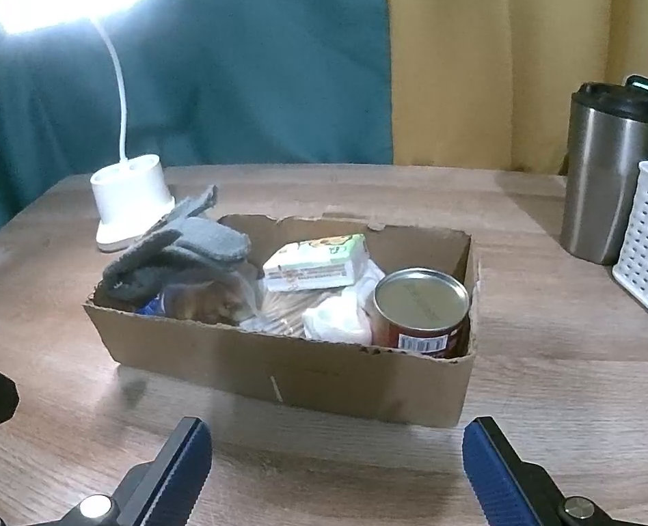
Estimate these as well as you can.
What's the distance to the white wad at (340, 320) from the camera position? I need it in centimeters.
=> 25.2 cm.
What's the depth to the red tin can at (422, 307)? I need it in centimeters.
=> 22.9 cm.
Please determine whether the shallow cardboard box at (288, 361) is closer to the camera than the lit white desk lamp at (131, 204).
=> Yes.
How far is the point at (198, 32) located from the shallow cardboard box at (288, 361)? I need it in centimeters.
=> 48.0 cm.
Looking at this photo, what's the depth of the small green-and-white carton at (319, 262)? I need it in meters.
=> 0.275 m.
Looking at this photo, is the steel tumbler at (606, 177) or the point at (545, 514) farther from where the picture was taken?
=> The steel tumbler at (606, 177).
